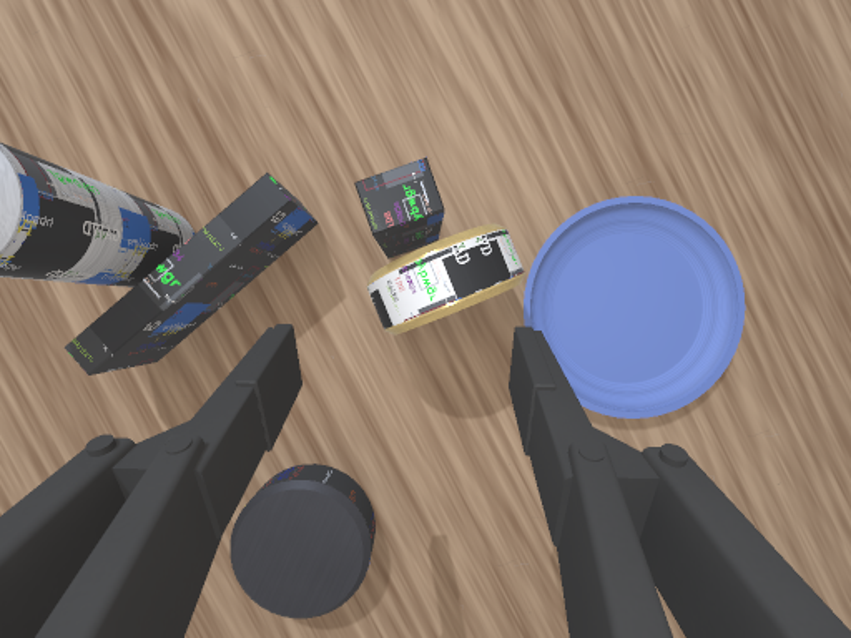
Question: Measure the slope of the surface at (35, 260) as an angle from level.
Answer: 90°.

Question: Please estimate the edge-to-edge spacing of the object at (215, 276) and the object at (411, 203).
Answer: 38 mm.

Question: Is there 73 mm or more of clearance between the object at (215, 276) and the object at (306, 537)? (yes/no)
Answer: Yes.

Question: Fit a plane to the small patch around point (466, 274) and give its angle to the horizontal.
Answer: 10°.

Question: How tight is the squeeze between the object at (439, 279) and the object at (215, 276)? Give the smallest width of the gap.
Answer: 56 mm.

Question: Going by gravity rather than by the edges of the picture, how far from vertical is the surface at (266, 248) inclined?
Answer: 0°.

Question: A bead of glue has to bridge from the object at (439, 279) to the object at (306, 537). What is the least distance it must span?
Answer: 100 mm.

